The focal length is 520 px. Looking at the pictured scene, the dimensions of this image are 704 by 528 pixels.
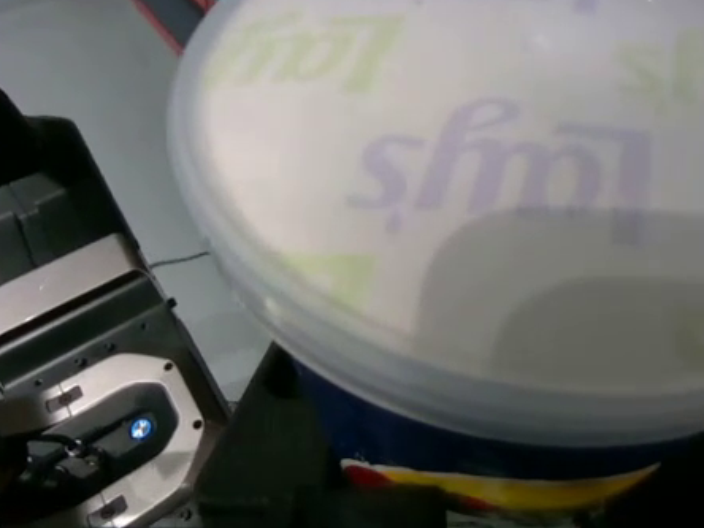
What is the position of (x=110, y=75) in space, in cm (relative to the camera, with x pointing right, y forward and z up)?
(-83.2, 188.8, 65.5)

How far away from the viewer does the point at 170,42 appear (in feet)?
6.313

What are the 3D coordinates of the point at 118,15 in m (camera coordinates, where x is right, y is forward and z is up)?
(-0.869, 2.034, 0.933)

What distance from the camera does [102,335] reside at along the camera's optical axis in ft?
1.779

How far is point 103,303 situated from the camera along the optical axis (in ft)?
1.762

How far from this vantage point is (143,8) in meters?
2.044

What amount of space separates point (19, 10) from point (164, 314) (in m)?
2.158

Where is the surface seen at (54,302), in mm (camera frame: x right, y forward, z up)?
(-281, 525, -36)

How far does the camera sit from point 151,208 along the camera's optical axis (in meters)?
1.592

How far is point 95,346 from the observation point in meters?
0.539

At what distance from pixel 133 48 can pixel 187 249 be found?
90.5cm

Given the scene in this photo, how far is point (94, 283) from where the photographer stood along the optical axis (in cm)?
53.5

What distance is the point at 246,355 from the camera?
1346 mm

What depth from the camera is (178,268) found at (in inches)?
59.14
